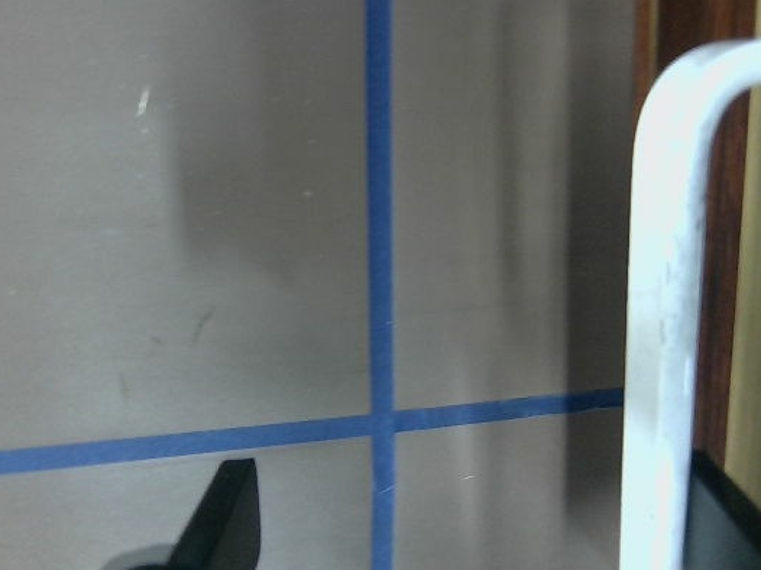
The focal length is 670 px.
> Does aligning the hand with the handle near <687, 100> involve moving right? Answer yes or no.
yes
